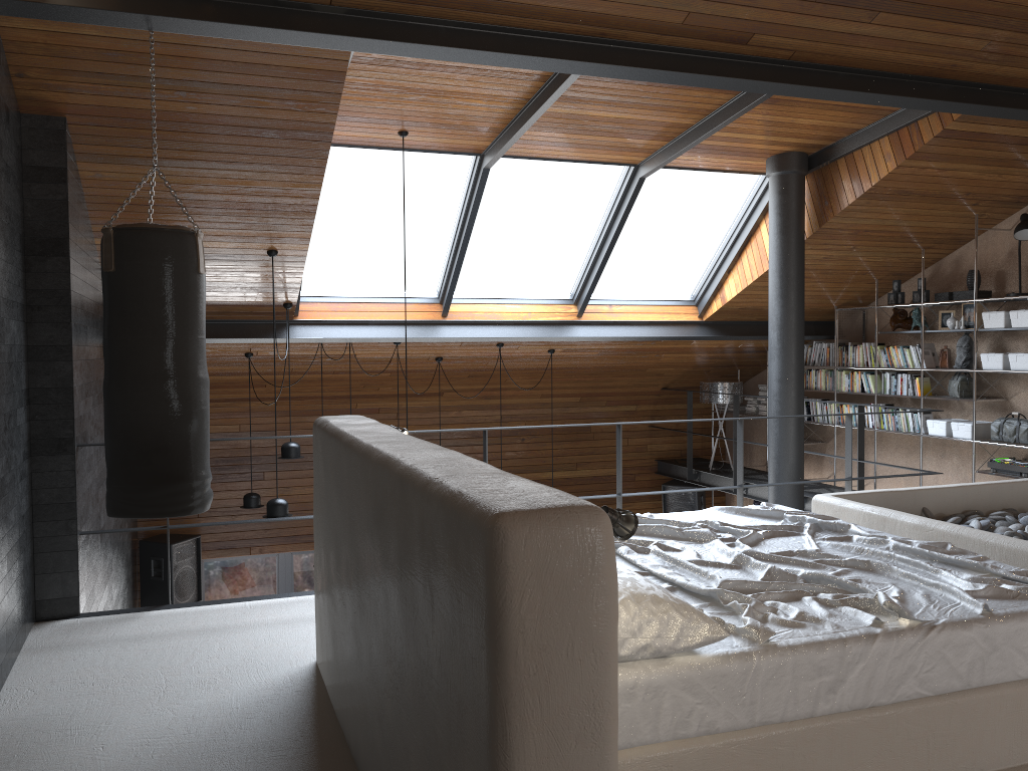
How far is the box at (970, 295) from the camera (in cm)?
750.2
